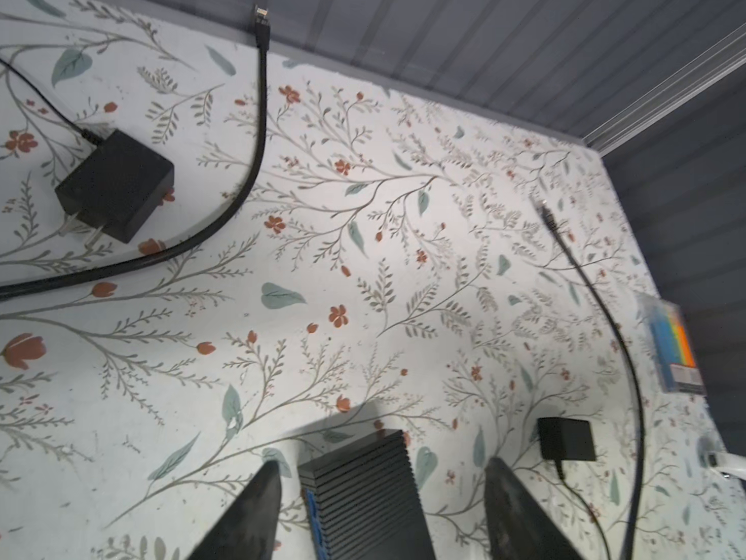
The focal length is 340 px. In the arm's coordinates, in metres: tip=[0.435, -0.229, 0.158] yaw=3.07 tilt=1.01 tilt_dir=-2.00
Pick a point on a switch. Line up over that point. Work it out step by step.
Switch: pixel (358, 495)
Going straight down, the gripper lands at: (264, 470)
Gap right in the image ≈ 0.052 m
Gap up in the image ≈ -0.012 m
Image right, in the arm's axes = (cos(yaw), sin(yaw)) = (cos(3.07), sin(3.07)) = (-0.997, 0.072)
Image up, in the arm's axes = (-sin(yaw), cos(yaw)) = (-0.072, -0.997)
Move = gap right · image right + gap up · image up = 0.052 · (-0.997, 0.072) + (-0.012) · (-0.072, -0.997) = (-0.051, 0.016) m
New position = tip + move = (0.435, -0.229) + (-0.051, 0.016) = (0.384, -0.213) m
Distance to move = √((-0.051)² + 0.016²) = 0.053 m
Already lined up (within 0.02 m)? 0.053 ≥ 0.02, so no
